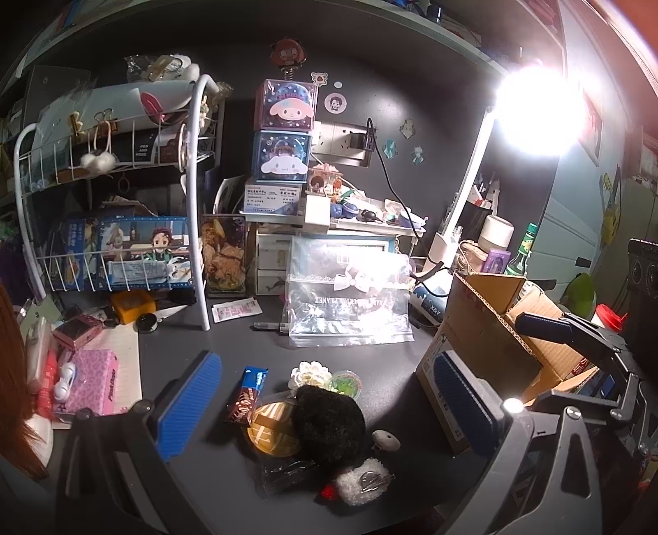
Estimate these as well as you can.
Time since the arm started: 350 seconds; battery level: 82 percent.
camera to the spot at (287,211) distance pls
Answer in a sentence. The estimated depth of the spot at (287,211) from the camera is 16.1 inches.
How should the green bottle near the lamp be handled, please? Grip it gently and keep it upright.
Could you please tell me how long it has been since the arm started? 350 seconds.
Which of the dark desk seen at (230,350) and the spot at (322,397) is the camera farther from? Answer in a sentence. Comparing the dark desk seen at (230,350) with the spot at (322,397), the object at greater depth is the dark desk seen at (230,350).
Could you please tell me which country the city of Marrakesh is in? Marrakesh is in Morocco.
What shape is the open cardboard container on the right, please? It is a rectangular box with its flaps open.
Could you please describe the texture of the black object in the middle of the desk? It looks soft and fluffy, like fur.
